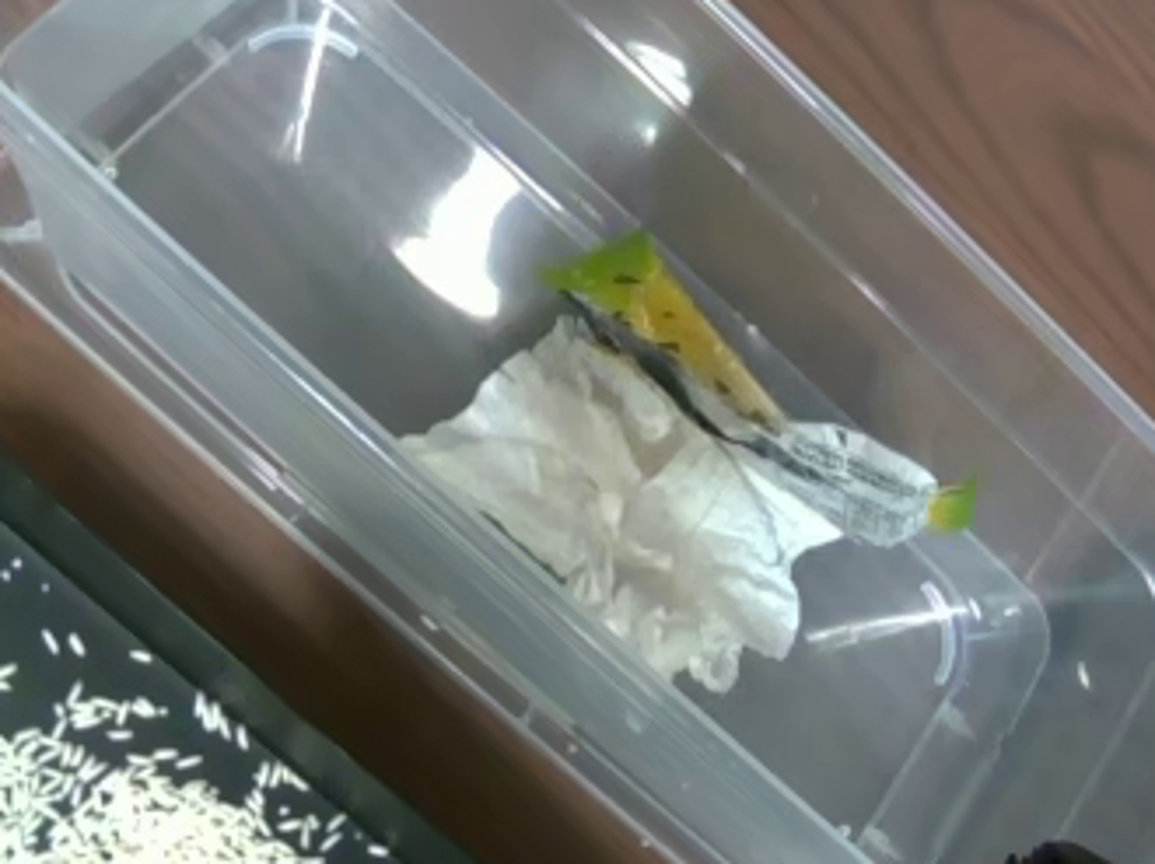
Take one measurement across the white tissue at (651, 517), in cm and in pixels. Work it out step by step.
True span ~ 10.6 cm
Edge pixels: (486, 378), (794, 638)
Apparent span = sqrt((794 - 486)**2 + (638 - 378)**2) = 403 px
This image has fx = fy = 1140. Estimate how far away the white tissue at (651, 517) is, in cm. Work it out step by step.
Depth = focal length * true span / apparent span = 1140 * 10.6 / 403 = 30.0 cm
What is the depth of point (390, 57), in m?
0.340
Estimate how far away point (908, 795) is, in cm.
34.0
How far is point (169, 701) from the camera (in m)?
0.293
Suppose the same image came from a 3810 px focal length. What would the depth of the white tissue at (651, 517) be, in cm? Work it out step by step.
Depth = focal length * true span / apparent span = 3810 * 10.6 / 403 = 100.2 cm
